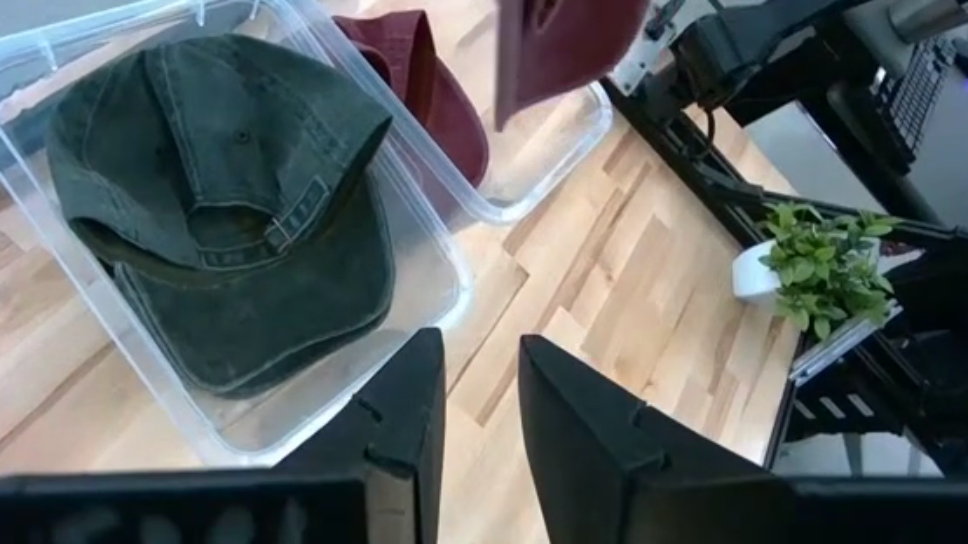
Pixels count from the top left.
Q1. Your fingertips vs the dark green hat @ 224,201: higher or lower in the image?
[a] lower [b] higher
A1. a

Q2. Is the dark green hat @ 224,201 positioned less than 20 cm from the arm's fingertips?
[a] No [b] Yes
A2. a

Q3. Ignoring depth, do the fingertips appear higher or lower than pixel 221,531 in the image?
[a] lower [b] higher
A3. b

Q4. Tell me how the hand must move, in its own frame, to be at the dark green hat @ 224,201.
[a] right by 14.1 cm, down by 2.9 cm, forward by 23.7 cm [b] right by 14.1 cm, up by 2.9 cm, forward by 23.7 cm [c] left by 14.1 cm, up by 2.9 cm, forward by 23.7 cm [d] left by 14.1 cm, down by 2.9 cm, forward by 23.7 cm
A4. d

